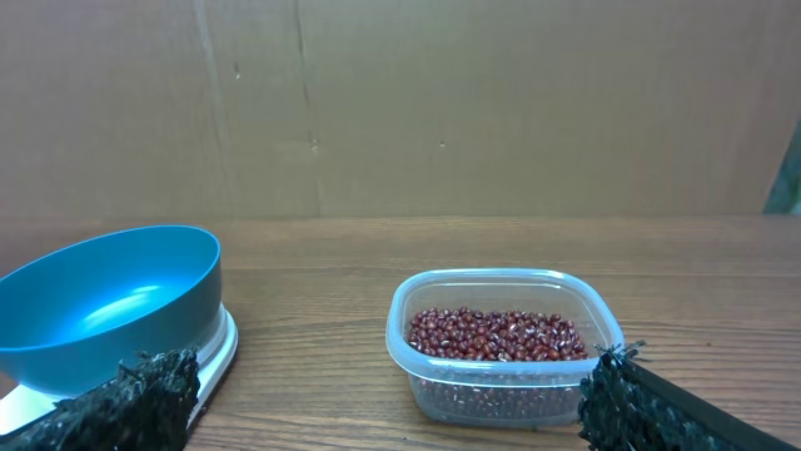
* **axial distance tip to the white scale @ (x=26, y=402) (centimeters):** 14.7
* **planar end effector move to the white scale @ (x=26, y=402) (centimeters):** left by 28.0 and down by 17.8
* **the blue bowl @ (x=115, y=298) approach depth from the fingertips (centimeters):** 23.7
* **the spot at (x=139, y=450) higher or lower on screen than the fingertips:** lower
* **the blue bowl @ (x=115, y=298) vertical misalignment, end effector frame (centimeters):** down by 14.7
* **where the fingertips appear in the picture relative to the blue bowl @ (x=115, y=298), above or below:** below
